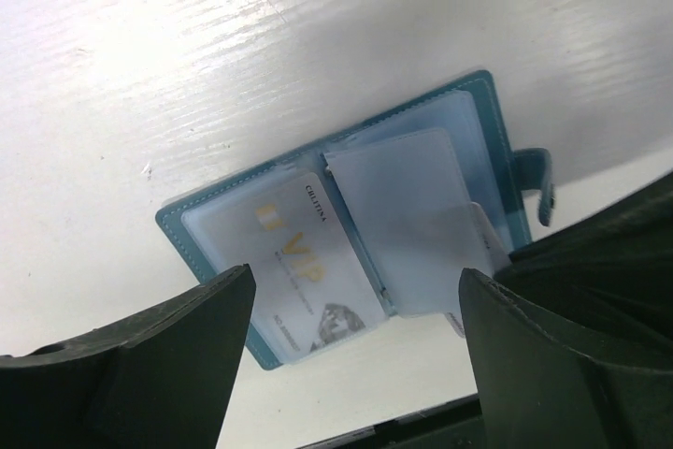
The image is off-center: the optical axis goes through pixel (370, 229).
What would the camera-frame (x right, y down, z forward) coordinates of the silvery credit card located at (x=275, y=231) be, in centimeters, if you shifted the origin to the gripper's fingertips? [-3.7, -1.6, 3.0]
